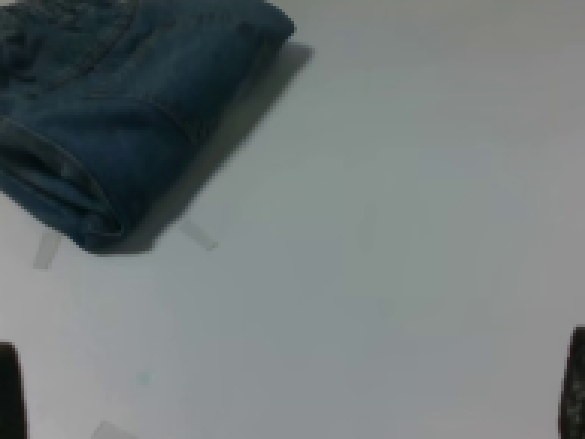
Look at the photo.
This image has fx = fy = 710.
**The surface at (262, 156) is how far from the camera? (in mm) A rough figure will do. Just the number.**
505

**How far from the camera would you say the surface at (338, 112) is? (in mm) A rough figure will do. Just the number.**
534

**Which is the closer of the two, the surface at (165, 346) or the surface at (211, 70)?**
surface at (165, 346)

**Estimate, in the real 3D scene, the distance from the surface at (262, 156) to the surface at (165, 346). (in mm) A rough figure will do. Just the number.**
162

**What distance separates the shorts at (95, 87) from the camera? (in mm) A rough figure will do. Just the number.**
493

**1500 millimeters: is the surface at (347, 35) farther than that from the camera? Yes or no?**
no

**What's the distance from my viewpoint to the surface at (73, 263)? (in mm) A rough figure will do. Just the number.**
450

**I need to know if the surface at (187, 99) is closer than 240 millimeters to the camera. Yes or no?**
no

